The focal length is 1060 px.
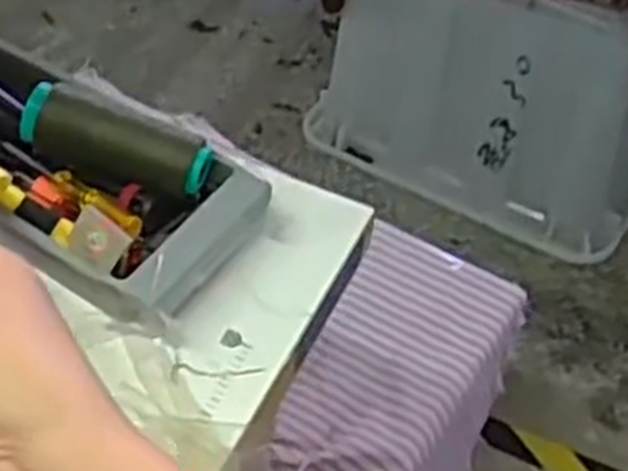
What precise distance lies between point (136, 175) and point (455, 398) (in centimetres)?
47.5

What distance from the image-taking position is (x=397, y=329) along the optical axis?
104.0 centimetres

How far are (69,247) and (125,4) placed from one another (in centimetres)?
145.3

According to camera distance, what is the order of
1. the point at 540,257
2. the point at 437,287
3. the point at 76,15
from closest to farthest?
the point at 437,287 → the point at 540,257 → the point at 76,15

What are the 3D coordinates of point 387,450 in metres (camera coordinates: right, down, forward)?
(0.063, 0.186, 0.945)

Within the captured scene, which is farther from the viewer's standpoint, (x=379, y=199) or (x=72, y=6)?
(x=72, y=6)

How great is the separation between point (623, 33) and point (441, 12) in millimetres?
261

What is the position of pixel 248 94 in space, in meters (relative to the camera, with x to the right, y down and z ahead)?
(-0.111, -0.239, 1.787)

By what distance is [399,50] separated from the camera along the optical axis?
5.153 feet

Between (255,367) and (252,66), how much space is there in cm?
130.2

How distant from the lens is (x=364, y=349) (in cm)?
101.9

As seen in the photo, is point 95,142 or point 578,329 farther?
point 578,329

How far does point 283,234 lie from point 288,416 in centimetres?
35.2

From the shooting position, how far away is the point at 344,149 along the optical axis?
1.728 metres

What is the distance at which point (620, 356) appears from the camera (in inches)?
58.77

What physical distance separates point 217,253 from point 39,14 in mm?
1455

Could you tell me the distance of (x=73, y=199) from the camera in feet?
2.018

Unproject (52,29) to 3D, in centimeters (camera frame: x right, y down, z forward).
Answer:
(-47.8, -37.8, 189.5)

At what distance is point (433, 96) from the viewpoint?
5.199 feet

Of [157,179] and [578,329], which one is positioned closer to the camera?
[157,179]

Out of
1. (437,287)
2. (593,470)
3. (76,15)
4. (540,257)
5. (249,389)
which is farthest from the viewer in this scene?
(76,15)

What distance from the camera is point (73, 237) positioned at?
587mm

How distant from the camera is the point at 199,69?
1.832m
